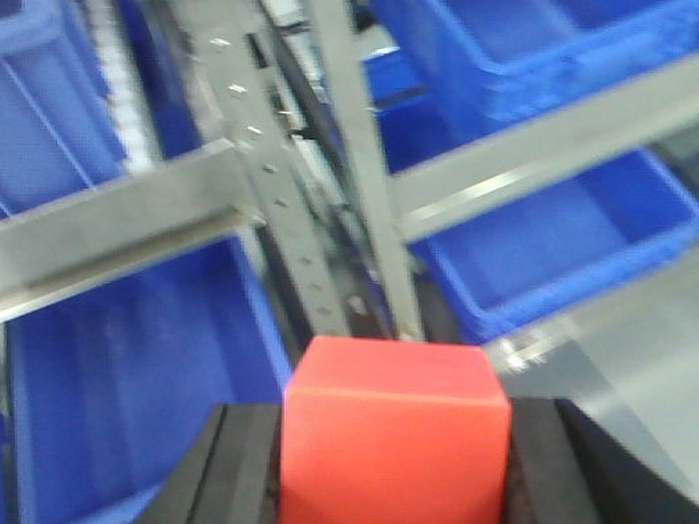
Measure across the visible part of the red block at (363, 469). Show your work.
Actual size: about 3.3 cm
Opposite edges: (281, 464), (503, 479)
Size in pixels = sqrt((503 - 281)^2 + (479 - 464)^2) = 223 px
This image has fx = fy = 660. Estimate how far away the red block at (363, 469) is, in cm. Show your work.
Depth = focal length * actual size / size in pixels = 660 * 3.3 / 223 = 9.8 cm
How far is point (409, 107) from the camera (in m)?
1.085
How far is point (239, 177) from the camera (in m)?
0.608
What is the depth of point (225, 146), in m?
0.591
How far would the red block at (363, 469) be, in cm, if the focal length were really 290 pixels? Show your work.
Depth = focal length * actual size / size in pixels = 290 * 3.3 / 223 = 4.3 cm
